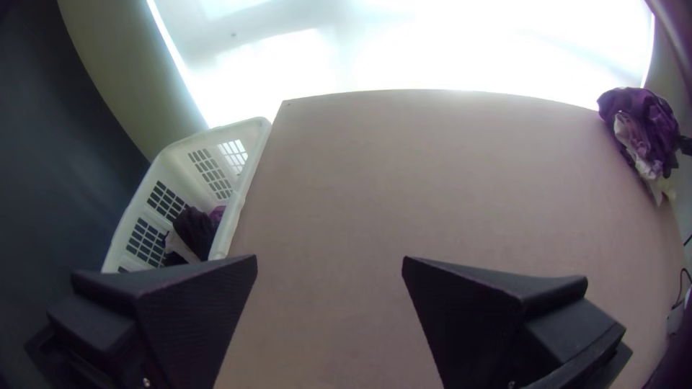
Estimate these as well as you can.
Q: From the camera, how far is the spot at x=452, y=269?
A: The spot at x=452, y=269 has a depth from the camera of 2.9 inches.
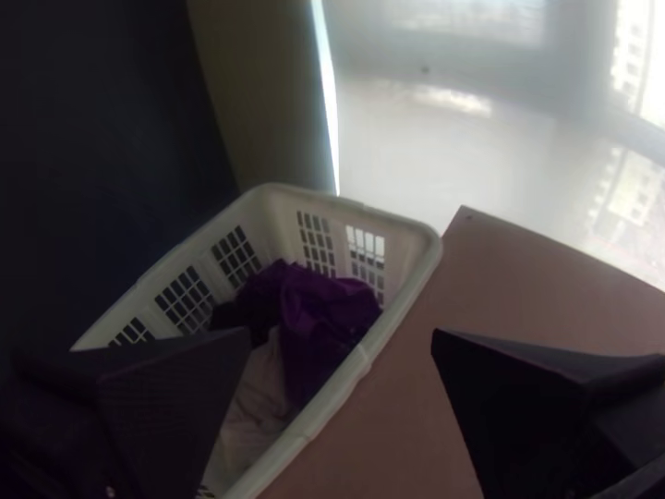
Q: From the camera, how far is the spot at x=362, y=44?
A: The spot at x=362, y=44 has a depth from the camera of 22.6 inches.
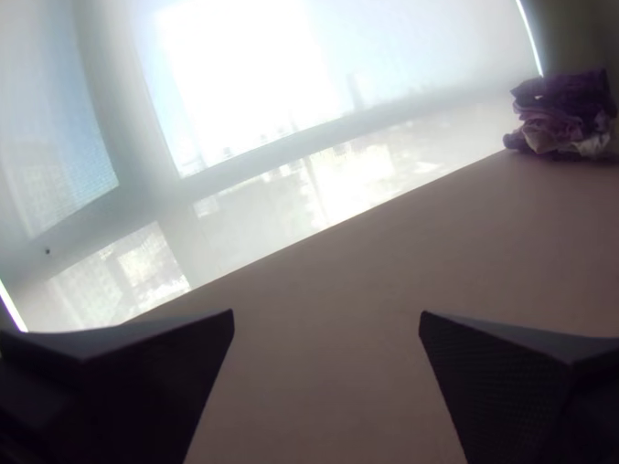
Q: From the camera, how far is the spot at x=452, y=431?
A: The spot at x=452, y=431 has a depth from the camera of 6.2 inches.
